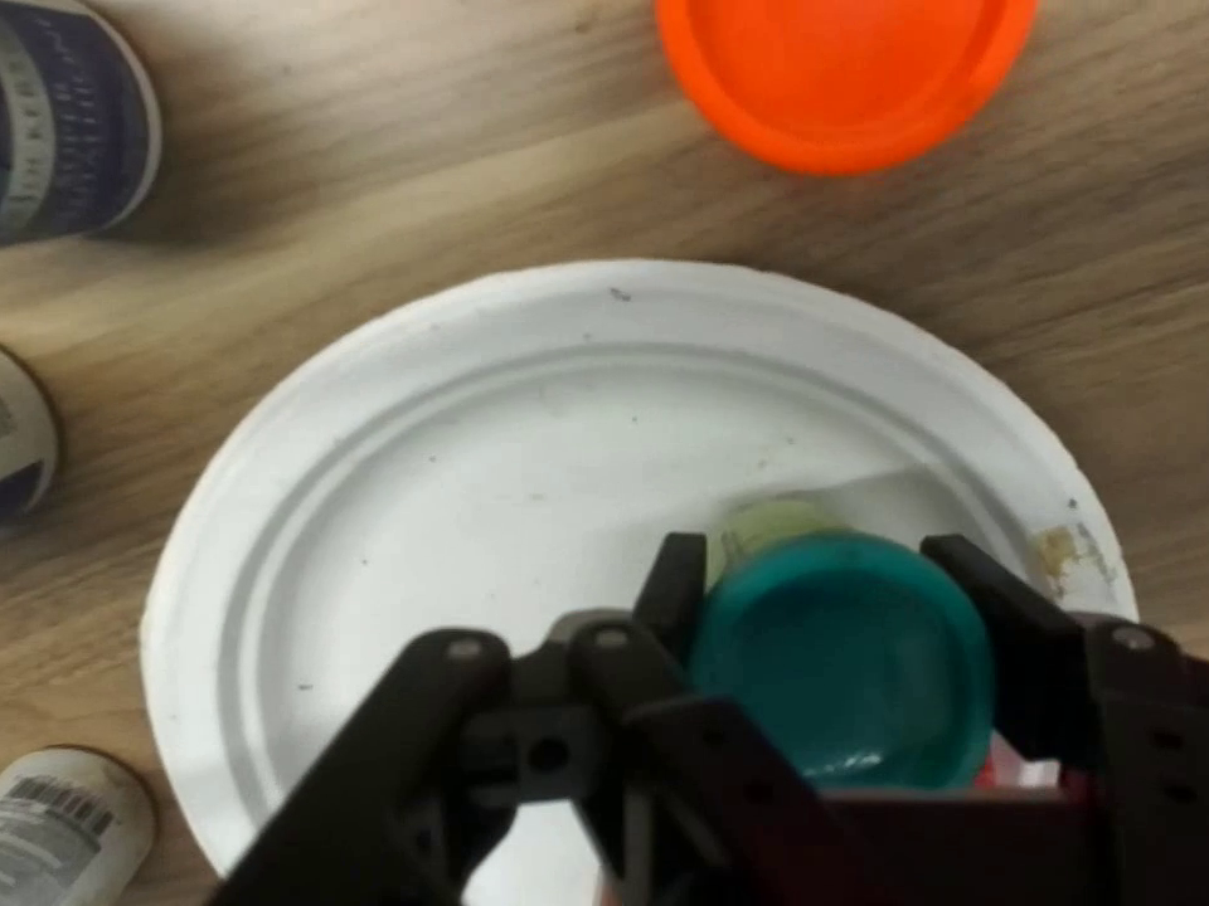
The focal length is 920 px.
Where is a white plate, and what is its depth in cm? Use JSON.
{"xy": [544, 419], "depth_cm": 19.7}
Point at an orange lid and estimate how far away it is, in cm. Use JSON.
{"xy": [835, 83], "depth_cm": 12.8}
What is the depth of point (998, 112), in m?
0.18
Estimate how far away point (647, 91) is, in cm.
17.7
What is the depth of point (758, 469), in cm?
20.0
